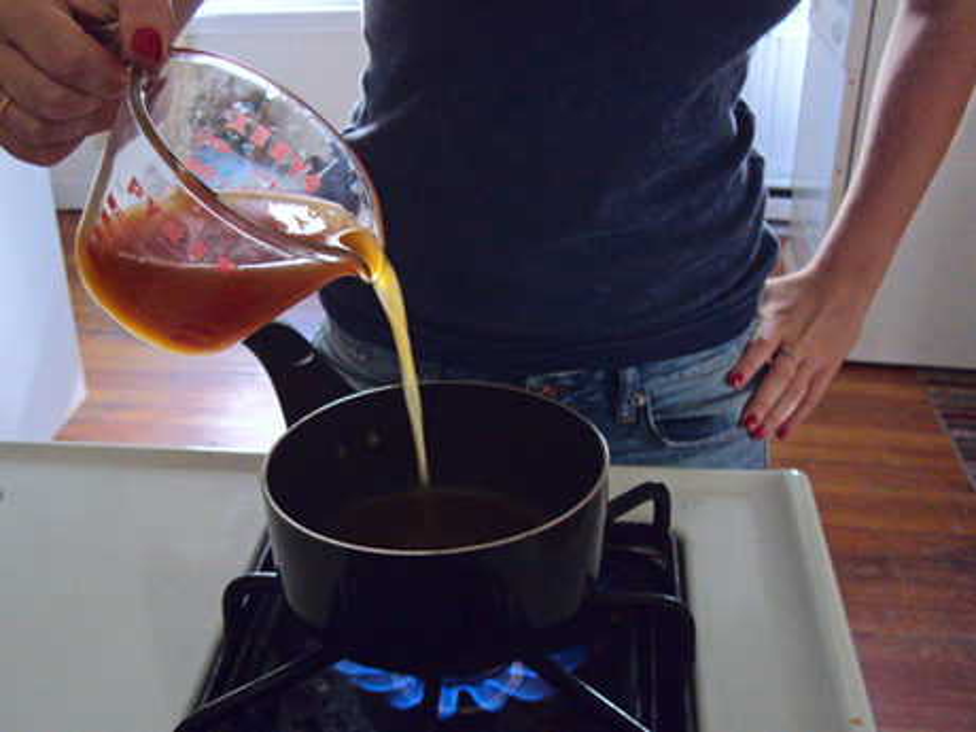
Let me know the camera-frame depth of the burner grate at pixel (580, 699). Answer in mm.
667 mm.
